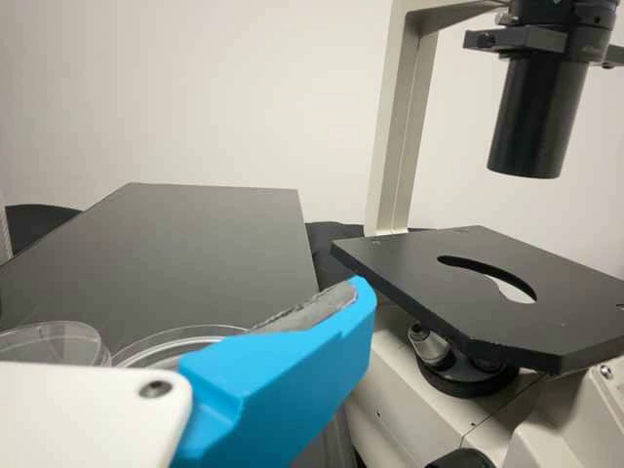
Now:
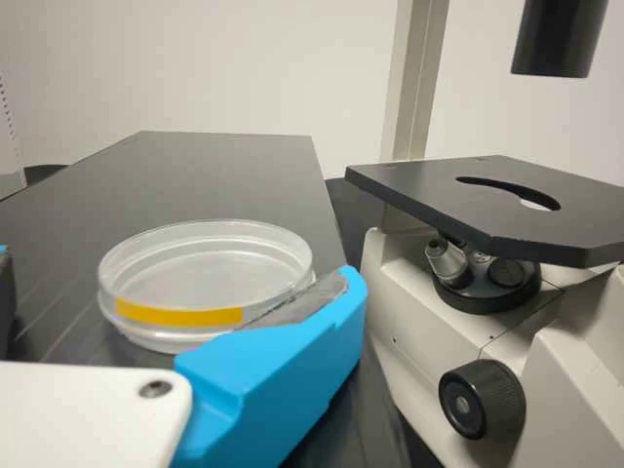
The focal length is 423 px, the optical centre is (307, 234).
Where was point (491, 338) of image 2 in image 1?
[473, 426]
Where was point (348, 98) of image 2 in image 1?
[334, 146]
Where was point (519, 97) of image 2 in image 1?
hidden
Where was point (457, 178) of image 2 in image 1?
[439, 258]
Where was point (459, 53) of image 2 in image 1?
[441, 106]
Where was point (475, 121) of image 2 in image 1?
[456, 170]
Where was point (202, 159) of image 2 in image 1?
[190, 221]
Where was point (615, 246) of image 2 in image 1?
[589, 349]
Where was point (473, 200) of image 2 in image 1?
[454, 289]
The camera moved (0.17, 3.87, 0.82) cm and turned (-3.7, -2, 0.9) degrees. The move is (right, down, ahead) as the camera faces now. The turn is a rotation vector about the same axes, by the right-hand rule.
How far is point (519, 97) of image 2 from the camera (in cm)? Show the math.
Same point in image 1: hidden, so can't triangulate
Estimated depth ≈ 100.9 cm
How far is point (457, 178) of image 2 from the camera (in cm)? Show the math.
Same point in image 1: (439, 258)
Lens distortion: small
With the camera's turn undone = (439, 258) rotated by (3.7, 2, -0.9) degrees = (455, 229)
Parallax in y = 229 - 178 = 51 px
Pixels from centre = 229 - 234 = -5 px
Depth = (focal length * move down - pixels from centre * move ahead) / parallax = (423 * 3.87 - (-5) * 0.82) / 51 = (1637.01 - (-4.1)) / 51 = 1641.11 / 51 = 32.2 cm
